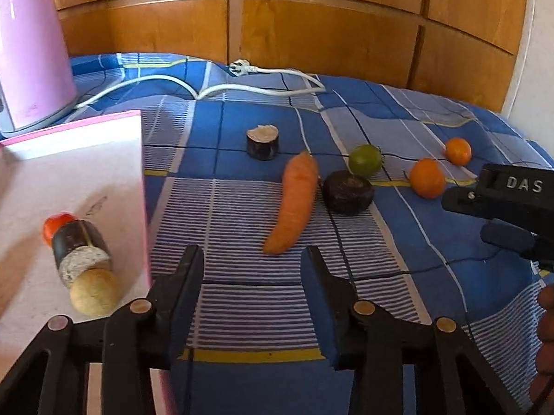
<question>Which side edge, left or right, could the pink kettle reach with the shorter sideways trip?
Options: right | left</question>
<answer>left</answer>
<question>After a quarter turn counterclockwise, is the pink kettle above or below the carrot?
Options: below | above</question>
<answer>below</answer>
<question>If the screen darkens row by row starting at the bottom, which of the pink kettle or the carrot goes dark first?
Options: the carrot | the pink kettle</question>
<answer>the carrot</answer>
